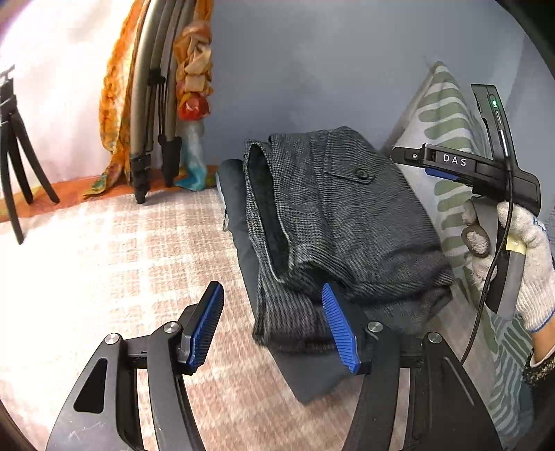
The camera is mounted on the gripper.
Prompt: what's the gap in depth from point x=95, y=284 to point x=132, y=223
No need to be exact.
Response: 6cm

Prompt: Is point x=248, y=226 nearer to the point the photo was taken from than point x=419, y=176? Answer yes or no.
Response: yes

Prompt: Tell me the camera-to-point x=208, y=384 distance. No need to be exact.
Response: 13cm

